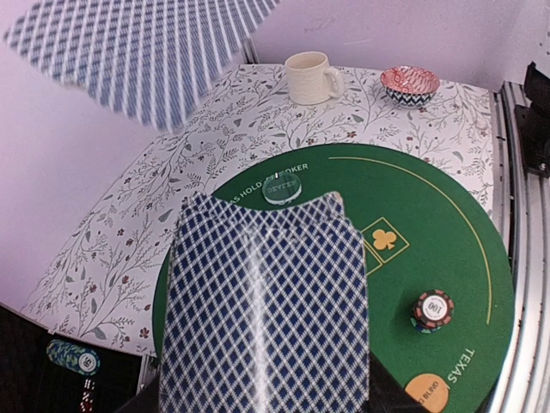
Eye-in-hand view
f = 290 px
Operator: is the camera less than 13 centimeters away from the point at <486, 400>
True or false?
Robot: False
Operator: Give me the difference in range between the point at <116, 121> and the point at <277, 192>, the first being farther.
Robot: The depth gap between the point at <277, 192> and the farther point at <116, 121> is 11.7 centimeters.
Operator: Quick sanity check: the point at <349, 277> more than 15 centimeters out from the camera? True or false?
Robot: False
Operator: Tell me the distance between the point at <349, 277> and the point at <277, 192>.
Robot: The 3D distance between the point at <349, 277> and the point at <277, 192> comes to 36.9 centimeters.
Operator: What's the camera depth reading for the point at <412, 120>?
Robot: From the lens, the point at <412, 120> is about 48.8 centimeters away.
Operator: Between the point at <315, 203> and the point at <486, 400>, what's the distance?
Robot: The point at <315, 203> and the point at <486, 400> sit about 31.6 centimeters from each other.
